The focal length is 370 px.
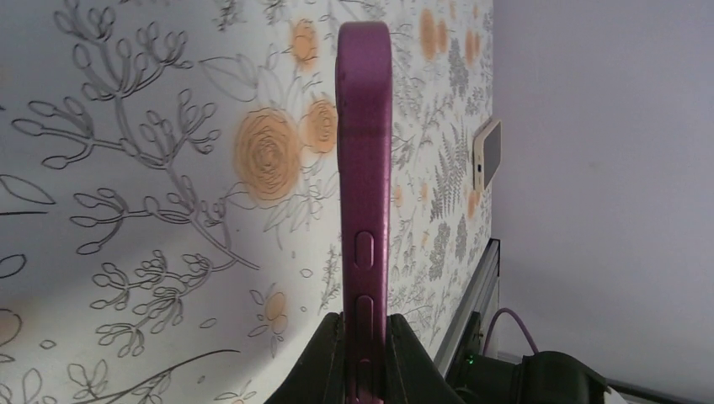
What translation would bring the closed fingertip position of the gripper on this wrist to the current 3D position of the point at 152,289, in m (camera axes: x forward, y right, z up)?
(0.015, -0.065, 0.007)

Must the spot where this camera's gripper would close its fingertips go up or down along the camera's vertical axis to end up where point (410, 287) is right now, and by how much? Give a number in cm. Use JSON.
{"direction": "down", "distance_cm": 3.9}

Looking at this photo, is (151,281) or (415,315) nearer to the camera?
(151,281)

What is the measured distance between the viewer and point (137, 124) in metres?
0.103

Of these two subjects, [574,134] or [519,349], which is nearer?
[574,134]

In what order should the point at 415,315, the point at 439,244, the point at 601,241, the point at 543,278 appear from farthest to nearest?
1. the point at 543,278
2. the point at 601,241
3. the point at 439,244
4. the point at 415,315

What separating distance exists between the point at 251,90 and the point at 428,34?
21.5cm

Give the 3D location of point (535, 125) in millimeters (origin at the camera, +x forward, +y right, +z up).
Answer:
(603, 295, 125)

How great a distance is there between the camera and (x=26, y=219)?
0.083 meters

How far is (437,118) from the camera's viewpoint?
0.340 m

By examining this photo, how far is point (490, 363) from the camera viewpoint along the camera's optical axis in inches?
17.41

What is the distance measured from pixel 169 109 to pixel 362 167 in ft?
0.264

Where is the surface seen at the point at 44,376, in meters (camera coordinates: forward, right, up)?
(0.088, -0.077, -0.043)

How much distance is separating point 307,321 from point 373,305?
0.123 m

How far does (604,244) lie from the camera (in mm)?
622

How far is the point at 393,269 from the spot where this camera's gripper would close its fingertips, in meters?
0.181

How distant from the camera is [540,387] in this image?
0.387 metres

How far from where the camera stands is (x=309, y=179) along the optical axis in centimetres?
17.6

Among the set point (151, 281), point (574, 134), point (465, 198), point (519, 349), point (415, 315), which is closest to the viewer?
point (151, 281)

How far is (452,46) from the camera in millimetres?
366

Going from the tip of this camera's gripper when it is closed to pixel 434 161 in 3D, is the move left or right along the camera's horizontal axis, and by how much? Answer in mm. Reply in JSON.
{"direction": "right", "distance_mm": 69}

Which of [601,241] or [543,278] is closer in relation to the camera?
[601,241]

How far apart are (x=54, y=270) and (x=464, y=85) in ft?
1.346

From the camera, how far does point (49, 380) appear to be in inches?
3.51

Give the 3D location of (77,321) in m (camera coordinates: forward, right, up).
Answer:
(0.093, -0.073, -0.031)

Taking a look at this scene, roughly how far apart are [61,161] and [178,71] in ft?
0.140

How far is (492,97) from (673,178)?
294mm
